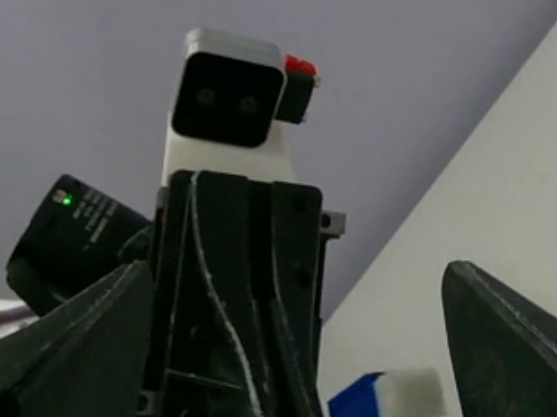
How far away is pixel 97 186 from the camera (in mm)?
791

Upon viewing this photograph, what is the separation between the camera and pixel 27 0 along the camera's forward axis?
0.732 meters

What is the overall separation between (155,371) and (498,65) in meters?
0.708

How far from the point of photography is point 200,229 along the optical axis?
257mm

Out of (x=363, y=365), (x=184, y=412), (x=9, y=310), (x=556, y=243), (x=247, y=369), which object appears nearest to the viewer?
(x=247, y=369)

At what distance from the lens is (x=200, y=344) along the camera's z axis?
0.821ft

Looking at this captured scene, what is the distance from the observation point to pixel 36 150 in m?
0.771

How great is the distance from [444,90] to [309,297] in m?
0.638

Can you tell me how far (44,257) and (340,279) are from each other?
57.3 cm

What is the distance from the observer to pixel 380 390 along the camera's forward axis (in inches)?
5.38

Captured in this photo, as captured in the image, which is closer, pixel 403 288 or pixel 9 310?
pixel 9 310

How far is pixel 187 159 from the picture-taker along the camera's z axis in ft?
0.933

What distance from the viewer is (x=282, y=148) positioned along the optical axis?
300 millimetres

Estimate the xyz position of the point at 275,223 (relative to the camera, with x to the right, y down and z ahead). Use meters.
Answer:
(-0.001, 0.005, 0.264)

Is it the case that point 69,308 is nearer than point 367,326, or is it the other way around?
point 69,308

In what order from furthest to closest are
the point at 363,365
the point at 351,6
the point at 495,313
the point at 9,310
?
the point at 351,6
the point at 363,365
the point at 9,310
the point at 495,313

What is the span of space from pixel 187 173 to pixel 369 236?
61.2 centimetres

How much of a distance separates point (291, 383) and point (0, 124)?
635 mm

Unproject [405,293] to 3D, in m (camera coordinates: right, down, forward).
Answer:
(0.132, 0.088, 0.739)

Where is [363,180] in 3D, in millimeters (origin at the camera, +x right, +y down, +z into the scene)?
(103, -34, 848)

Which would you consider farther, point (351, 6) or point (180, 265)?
point (351, 6)

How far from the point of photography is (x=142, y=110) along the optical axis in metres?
0.781

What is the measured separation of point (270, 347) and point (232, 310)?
0.062ft
